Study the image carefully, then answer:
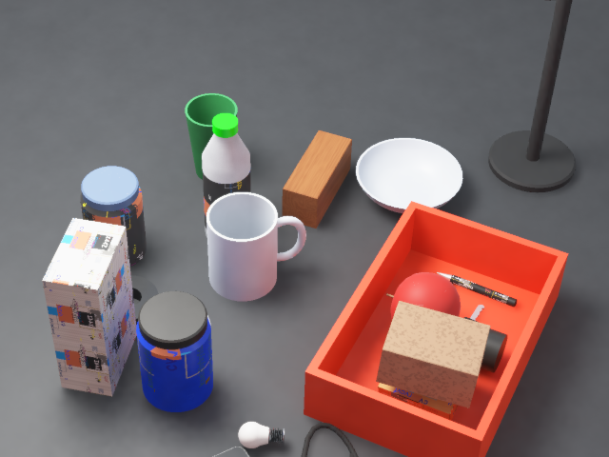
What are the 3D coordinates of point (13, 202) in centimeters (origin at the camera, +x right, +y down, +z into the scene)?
(-37.8, -3.4, 160.4)

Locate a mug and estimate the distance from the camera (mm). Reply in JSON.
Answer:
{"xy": [245, 258], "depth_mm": 1439}

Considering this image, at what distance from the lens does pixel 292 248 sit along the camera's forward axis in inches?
59.36

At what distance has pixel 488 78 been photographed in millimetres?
1816

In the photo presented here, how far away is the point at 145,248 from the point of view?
1.531 meters

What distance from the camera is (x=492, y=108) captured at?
1767mm

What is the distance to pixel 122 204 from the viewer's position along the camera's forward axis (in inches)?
57.00

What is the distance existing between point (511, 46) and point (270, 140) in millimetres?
428

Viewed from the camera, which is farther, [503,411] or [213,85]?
[213,85]

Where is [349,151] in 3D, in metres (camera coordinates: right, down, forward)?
(0.060, -0.101, 1.634)

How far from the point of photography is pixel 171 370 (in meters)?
1.311

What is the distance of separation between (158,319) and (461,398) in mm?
332

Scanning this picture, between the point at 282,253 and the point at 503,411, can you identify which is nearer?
the point at 503,411

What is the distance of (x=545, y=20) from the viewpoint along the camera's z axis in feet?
6.318

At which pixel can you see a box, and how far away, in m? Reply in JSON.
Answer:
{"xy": [91, 306], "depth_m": 1.279}

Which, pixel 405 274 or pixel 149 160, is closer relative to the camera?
pixel 405 274

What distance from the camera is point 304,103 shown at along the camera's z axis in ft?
5.789

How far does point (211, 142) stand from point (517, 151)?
1.484 ft

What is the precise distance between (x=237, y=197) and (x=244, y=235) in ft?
0.214
